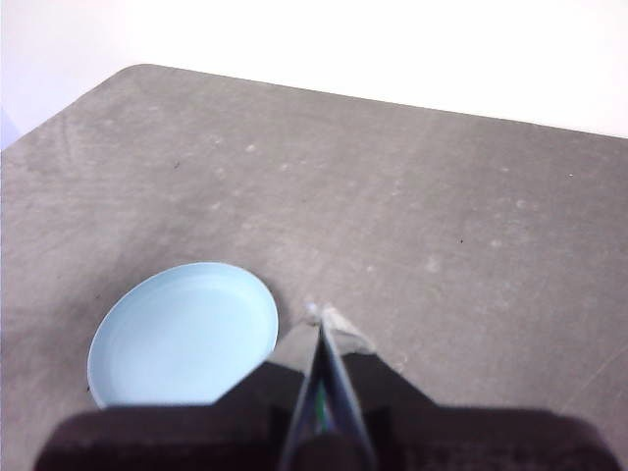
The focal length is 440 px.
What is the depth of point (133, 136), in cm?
78.1
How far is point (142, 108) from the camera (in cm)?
84.8
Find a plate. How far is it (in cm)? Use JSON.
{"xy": [183, 334], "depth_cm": 49.2}
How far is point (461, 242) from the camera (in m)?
0.554
